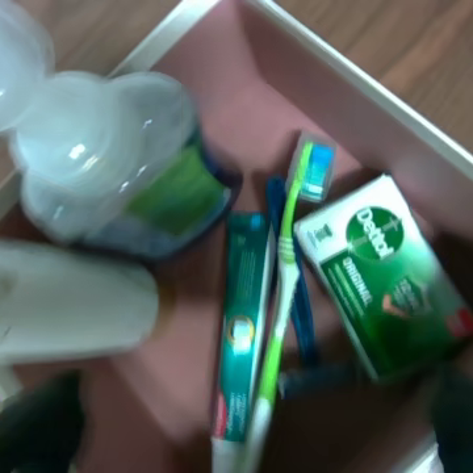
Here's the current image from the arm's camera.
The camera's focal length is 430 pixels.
- the white bottle seen at (129,191) forward offset from the gripper tips along the tool axis (centimetres): 8.1
- fingertips to the toothbrush seen at (313,162) (centimetres; use signs: + is right and down and forward): [3.6, -0.7, 15.4]
- Euclidean distance to the green Dettol box seen at (409,319) from fingertips (centimetres): 12.9
- the white bottle seen at (129,191) horizontal offset from tool tip (centimetres; use signs: + is right): -4.4
- vertical end effector jog to the white bottle seen at (129,191) in wrist frame (centimetres; positive means down): -1.7
